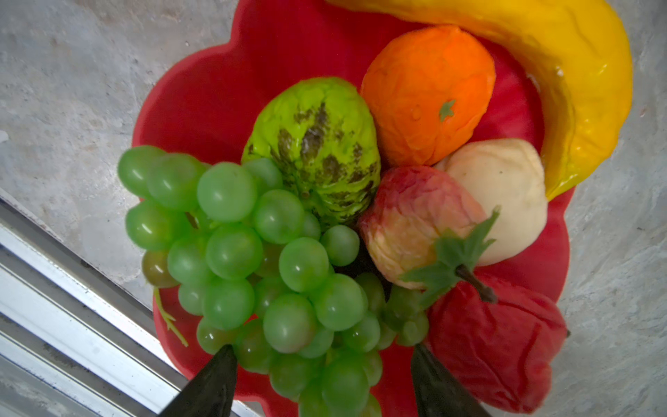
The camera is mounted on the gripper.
- An instruction says 'move ___ from the red stemmed fruit at <506, 343> to reach the mottled green fruit at <316, 145>' in the camera's view. Which word would make it wrong, left or right?
A) right
B) left
- A
- After rotating this photo by 360 degrees, is the banana at <577, 91> to the left or right of the mottled green fruit at <316, 145>?
A) left
B) right
- B
- Should the camera pan right to bring the banana at <577, 91> to the centre of the shot?
A) yes
B) no
- A
- Is the pixel column number of the red stemmed fruit at <506, 343> higher than that of the image's centre column?
A) no
B) yes
- B
- Suppose the photo is turned upside down. Does the banana at <577, 91> end up nearer the bottom than the red stemmed fruit at <506, 343>?
A) no
B) yes
- B
- Should the camera swing left or right to bring the red plate at <202, 94> toward the centre of the view?
A) right
B) left
- B
